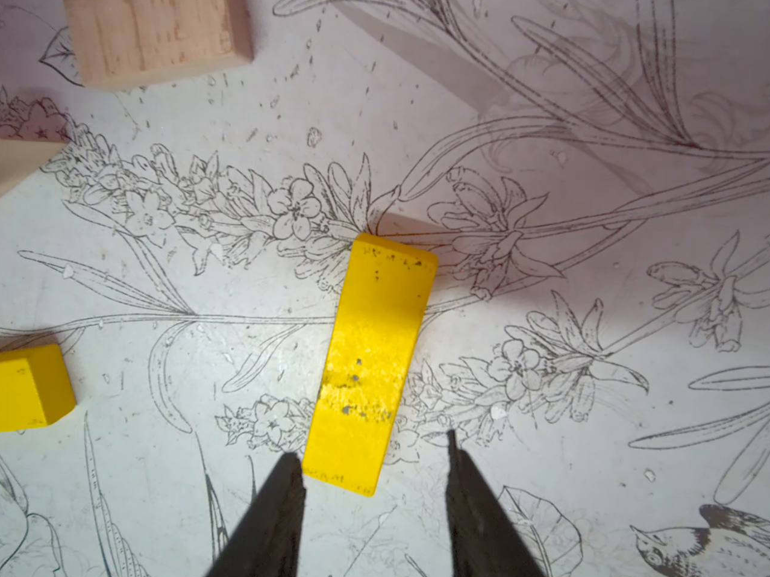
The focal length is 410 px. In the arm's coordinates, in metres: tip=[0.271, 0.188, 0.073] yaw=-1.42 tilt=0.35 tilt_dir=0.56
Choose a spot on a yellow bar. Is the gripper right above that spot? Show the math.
Yellow bar: pixel (370, 360)
Going straight down, the gripper lands at: (397, 375)
Error right in the image ≈ -0.009 m
Error up in the image ≈ 0.004 m
Image right, in the arm's axes = (cos(yaw), sin(yaw)) = (cos(-1.42), sin(-1.42)) = (0.150, -0.989)
Image up, in the arm's axes = (-sin(yaw), cos(yaw)) = (0.989, 0.150)
Move = error right × image right + error up × image up = -0.009 × (0.150, -0.989) + 0.004 × (0.989, 0.150) = (0.003, 0.010) m
Target = tip + move = (0.271, 0.188) + (0.003, 0.010) = (0.274, 0.198) m
Length of the move = √(0.003² + 0.010²) = 0.010 m
Lined up (within 0.02 m)? 0.010 < 0.02, so yes
